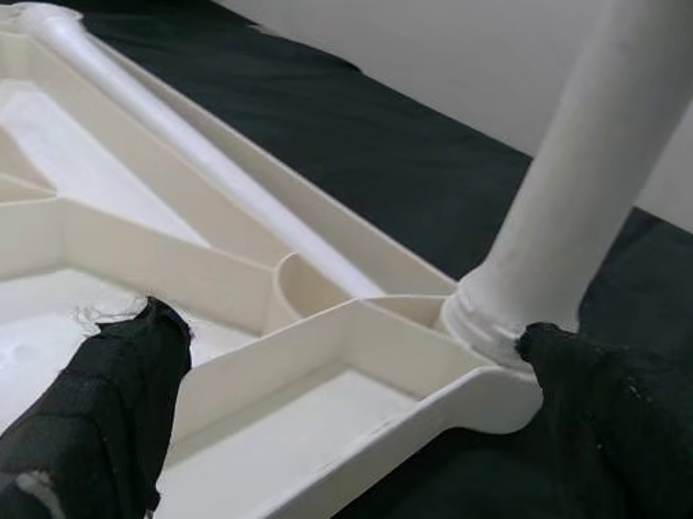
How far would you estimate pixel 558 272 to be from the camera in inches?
8.83

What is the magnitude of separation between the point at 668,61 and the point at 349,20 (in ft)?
2.34

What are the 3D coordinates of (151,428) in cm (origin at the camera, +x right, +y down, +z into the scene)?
(-2.9, 2.5, 8.2)

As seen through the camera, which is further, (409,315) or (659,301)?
(659,301)

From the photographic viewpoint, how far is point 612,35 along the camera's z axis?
192 mm

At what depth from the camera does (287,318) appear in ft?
0.80

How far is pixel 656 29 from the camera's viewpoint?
0.18m

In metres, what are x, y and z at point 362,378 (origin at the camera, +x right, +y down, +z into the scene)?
(0.007, 0.052, 0.247)

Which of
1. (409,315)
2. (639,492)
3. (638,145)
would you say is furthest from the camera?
(409,315)

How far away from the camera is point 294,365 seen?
230mm

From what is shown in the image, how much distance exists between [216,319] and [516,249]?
139 mm

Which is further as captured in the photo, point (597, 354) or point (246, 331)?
point (246, 331)

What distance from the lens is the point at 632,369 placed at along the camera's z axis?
7.9 centimetres

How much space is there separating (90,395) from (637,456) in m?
0.07

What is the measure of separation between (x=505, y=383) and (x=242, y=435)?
10.6cm

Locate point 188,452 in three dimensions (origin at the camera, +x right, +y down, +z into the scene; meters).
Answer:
(-0.055, 0.067, 0.194)

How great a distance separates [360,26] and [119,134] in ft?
1.82

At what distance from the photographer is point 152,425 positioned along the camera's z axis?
8.3 centimetres

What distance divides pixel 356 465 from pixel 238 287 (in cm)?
11.0

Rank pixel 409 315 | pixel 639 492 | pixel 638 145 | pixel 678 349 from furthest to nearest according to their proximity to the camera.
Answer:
pixel 678 349, pixel 409 315, pixel 638 145, pixel 639 492

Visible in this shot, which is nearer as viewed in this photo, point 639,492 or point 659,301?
point 639,492

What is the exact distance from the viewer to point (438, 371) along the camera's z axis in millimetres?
240

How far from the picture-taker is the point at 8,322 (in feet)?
0.77
